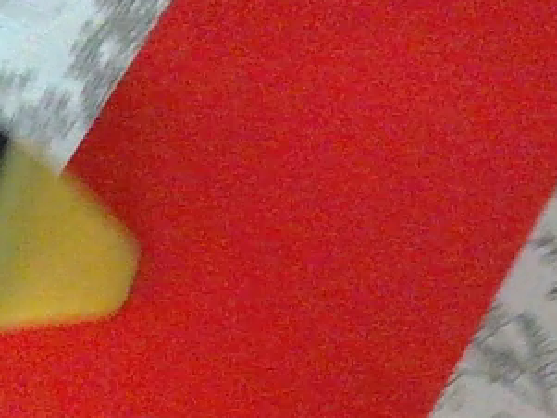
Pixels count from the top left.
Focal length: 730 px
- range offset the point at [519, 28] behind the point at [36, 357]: 2.6 centimeters
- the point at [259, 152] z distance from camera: 16.1 centimeters
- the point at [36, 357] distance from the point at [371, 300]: 7.2 centimeters
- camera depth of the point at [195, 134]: 16.0 centimeters
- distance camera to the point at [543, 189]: 17.0 centimeters
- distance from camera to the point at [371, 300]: 16.2 centimeters
